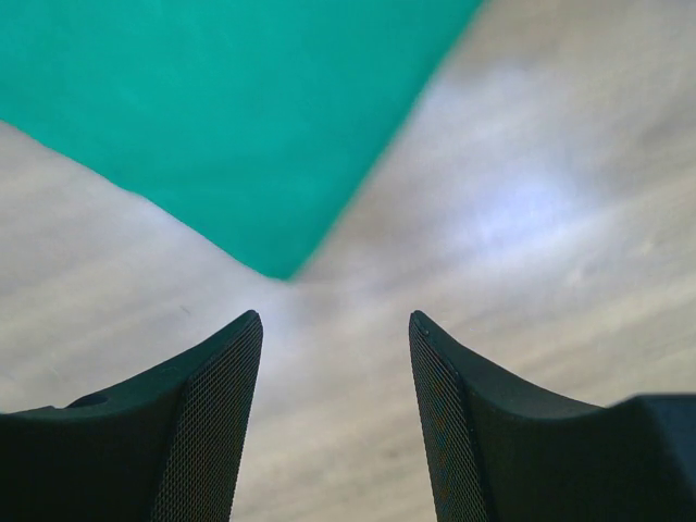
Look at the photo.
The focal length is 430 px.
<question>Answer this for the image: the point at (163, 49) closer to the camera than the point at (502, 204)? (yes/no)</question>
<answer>Yes.</answer>
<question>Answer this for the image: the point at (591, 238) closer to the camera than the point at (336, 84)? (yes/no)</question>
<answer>No.</answer>
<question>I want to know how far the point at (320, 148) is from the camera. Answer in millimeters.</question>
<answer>Approximately 227 mm.</answer>
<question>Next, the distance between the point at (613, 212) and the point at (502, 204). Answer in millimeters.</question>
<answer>Approximately 69 mm.</answer>
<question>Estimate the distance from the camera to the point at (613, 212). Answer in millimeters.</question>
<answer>Approximately 250 mm.</answer>
